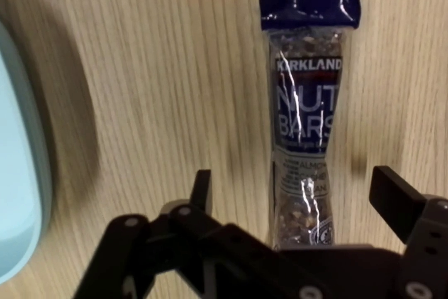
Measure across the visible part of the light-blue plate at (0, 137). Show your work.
True span ≈ 13.4 cm
Edges: (9, 35), (9, 278)
Span in pixels = 278 - 35 = 243 px
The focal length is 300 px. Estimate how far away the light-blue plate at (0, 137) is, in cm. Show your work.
Distance from the camera = focal length · true span / span in pixels = 300 · 13.4 / 243 = 16.5 cm
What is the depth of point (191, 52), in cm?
16.0
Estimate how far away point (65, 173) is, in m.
0.185
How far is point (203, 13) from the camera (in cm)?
15.4
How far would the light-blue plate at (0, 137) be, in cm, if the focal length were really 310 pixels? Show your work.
Distance from the camera = focal length · true span / span in pixels = 310 · 13.4 / 243 = 17.1 cm
